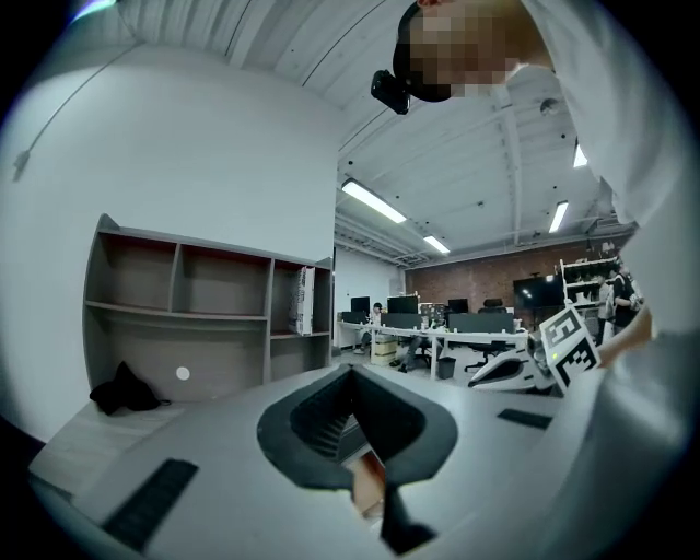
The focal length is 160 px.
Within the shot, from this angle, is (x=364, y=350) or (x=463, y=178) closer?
(x=463, y=178)

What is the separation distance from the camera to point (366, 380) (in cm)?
9.2

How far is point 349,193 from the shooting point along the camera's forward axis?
186.5 cm

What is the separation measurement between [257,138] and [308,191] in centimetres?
42.0

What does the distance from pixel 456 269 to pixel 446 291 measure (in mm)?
771

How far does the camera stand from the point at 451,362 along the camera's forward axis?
227.0cm

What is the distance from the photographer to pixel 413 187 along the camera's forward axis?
2.305 m

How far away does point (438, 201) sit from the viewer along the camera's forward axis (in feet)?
8.498

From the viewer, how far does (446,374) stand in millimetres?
2248

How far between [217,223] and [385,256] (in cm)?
481.8

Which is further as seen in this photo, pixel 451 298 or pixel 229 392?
pixel 451 298

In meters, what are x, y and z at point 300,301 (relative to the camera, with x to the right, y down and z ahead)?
(-0.180, 0.074, 0.603)

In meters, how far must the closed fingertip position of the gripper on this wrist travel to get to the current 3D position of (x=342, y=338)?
4.339

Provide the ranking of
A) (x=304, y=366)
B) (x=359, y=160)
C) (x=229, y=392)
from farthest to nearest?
(x=359, y=160) > (x=304, y=366) > (x=229, y=392)

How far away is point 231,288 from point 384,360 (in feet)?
10.544

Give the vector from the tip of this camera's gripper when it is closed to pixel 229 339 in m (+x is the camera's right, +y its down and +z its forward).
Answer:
(-0.457, 0.166, 0.415)

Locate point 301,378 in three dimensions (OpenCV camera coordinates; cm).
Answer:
(-2.8, 5.9, 8.9)

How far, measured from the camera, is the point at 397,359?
337.6cm

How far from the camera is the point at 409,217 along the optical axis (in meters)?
3.172

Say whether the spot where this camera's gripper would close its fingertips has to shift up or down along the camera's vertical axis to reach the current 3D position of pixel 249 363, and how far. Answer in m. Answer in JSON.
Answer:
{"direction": "down", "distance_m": 0.274}

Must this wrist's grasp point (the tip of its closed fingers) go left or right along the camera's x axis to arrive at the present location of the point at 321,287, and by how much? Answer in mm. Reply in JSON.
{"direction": "left", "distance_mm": 132}

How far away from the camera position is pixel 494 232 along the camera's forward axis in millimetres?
3333

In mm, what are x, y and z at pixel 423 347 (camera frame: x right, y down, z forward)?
(1474, 1284, 2933)

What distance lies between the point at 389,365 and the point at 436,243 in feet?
9.531

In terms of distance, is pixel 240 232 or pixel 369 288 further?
pixel 369 288

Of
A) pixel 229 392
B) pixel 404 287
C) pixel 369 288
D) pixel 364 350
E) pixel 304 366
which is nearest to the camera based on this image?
pixel 229 392

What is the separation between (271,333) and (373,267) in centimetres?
484.4
